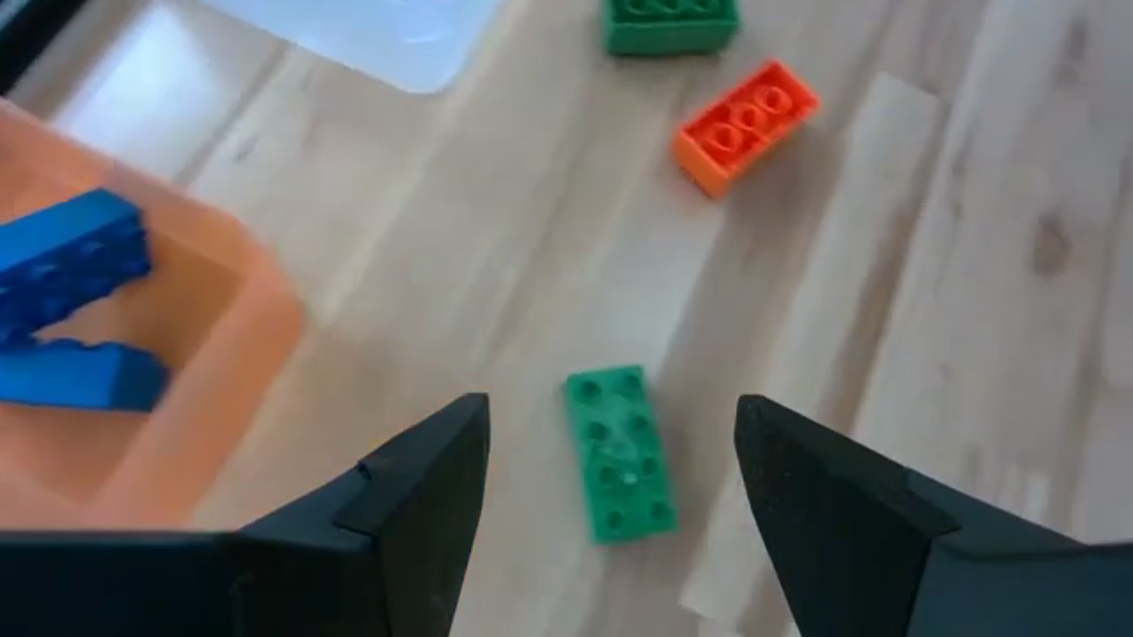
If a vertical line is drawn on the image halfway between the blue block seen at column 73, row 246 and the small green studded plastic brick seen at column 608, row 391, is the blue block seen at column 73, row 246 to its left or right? left
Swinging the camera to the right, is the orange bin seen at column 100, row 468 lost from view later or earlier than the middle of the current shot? earlier
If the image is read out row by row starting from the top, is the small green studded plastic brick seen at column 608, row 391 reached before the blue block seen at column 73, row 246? no
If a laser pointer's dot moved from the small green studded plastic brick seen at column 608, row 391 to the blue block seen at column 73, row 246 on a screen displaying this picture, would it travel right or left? left
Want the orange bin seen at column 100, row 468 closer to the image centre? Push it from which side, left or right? left
